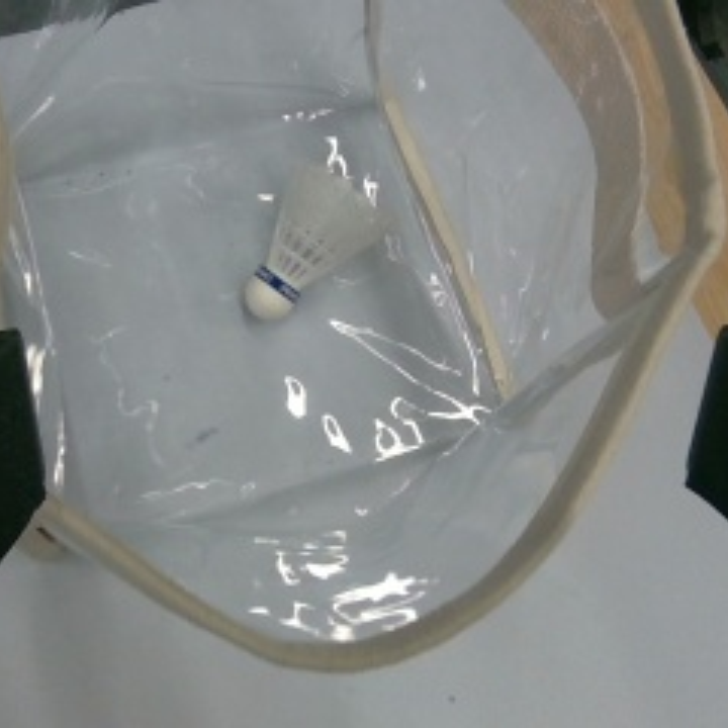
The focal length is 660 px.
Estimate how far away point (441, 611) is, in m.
0.128
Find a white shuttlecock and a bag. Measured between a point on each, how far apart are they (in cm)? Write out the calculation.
White shuttlecock: pixel (335, 222), depth ~ 36.4 cm
Bag: pixel (326, 465), depth ~ 32.9 cm
Gap across the image ~ 12.9 cm
Depth gap = 36.4 - 32.9 = 3.5 cm
Total distance = sqrt(gap across the image**2 + depth gap**2) = sqrt(12.9**2 + 3.5**2) = 13.4 cm
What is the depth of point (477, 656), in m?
0.309
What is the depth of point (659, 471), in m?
0.335
